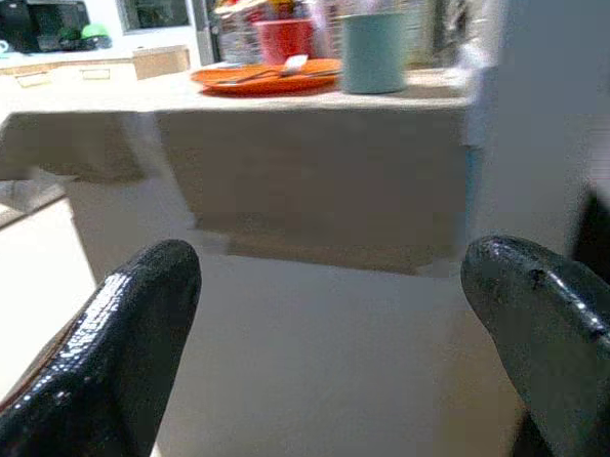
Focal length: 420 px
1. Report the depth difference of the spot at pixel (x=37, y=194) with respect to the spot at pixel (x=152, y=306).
49.8 cm.
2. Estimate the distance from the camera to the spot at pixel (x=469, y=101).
35.6 cm.
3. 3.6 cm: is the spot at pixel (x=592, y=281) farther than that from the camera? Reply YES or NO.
YES.
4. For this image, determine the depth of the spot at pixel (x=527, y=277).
7.9 cm.
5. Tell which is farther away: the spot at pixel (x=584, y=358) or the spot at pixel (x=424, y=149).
The spot at pixel (x=424, y=149).
